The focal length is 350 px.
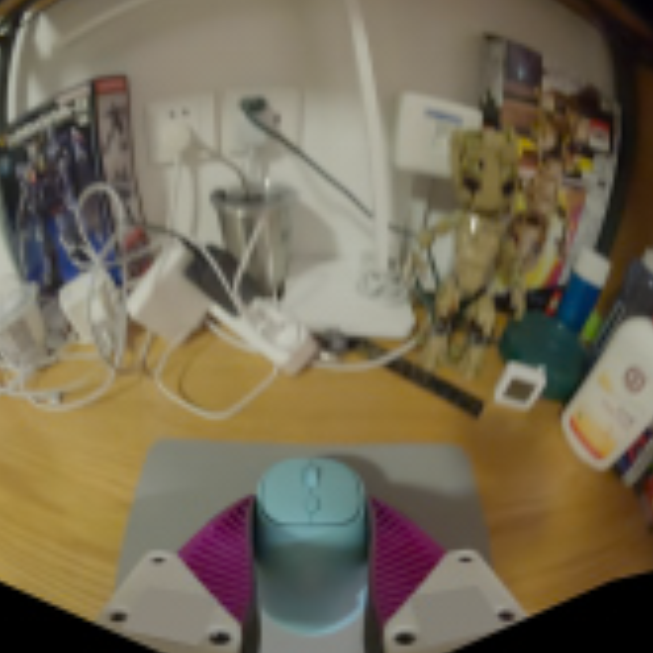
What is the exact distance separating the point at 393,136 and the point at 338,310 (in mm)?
215

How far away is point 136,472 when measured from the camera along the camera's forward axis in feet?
0.739

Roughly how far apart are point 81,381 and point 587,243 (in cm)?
62.6

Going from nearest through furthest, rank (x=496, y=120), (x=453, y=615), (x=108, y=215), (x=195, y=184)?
(x=453, y=615), (x=496, y=120), (x=108, y=215), (x=195, y=184)

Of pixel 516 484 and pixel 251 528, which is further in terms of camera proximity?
pixel 516 484

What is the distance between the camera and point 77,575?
0.146 meters

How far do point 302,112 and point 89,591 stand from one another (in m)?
0.488

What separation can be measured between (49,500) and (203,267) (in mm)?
251

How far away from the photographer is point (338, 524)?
0.383ft

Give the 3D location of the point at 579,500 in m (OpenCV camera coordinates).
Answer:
(0.233, 0.145, 0.215)

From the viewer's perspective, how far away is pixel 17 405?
25.7 cm

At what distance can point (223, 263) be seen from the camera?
29.6cm

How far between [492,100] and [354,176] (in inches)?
7.62

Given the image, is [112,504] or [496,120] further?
[496,120]

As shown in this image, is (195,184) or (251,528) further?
(195,184)

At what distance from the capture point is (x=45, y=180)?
0.907 ft

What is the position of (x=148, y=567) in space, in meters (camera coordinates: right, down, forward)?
(-0.056, 0.075, 0.078)

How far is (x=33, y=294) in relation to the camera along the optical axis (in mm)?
292

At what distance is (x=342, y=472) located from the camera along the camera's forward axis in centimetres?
13.7

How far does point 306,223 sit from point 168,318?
209mm

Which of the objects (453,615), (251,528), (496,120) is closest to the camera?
(453,615)

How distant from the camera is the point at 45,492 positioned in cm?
19.2

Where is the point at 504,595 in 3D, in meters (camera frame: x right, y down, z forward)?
(0.053, 0.073, 0.065)
